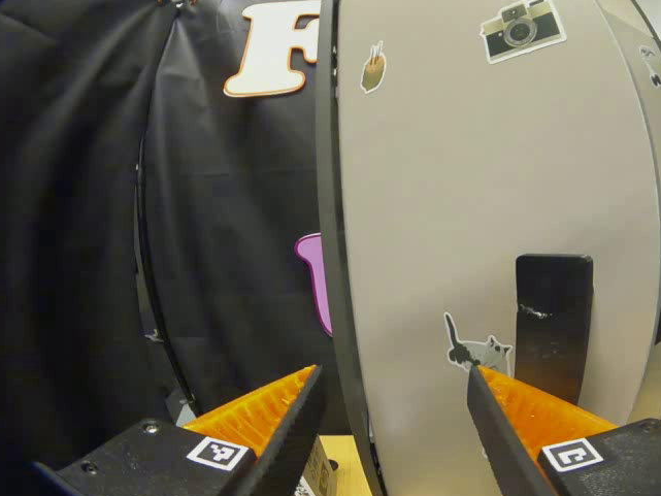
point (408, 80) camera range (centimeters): 20.2
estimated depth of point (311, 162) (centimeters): 62.2
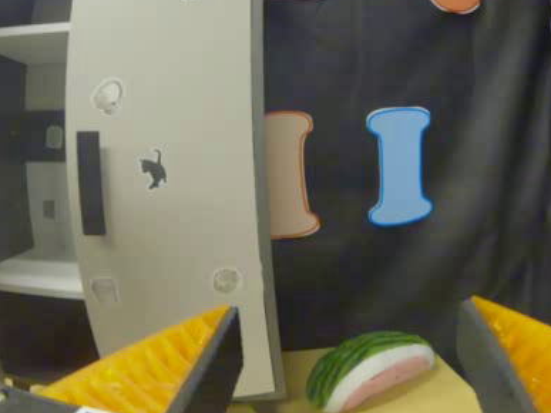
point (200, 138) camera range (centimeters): 59.6
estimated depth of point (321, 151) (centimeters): 101.2
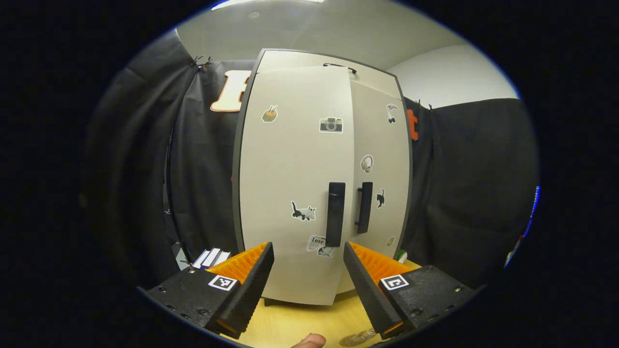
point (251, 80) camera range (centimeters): 32.8
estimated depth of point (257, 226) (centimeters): 33.1
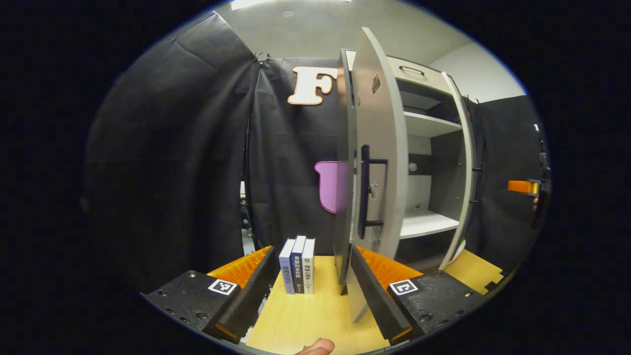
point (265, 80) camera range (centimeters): 67.6
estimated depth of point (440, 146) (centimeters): 56.8
